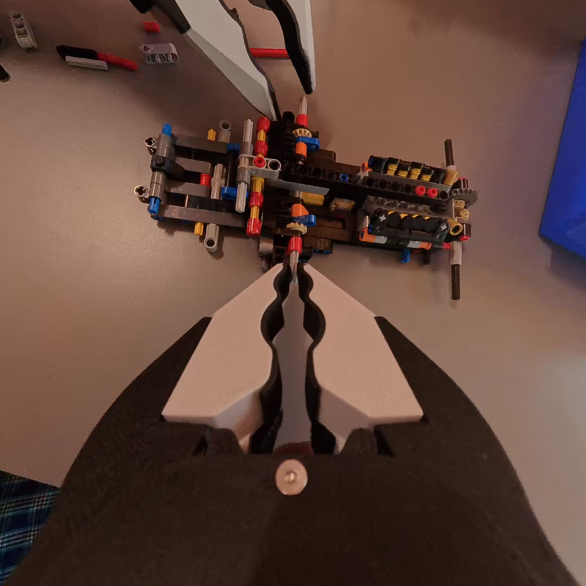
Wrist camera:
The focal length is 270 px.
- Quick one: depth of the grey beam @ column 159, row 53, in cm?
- 18.3 cm
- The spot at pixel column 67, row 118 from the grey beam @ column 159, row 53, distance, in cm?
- 7.6 cm
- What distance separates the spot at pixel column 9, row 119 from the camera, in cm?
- 16.2 cm
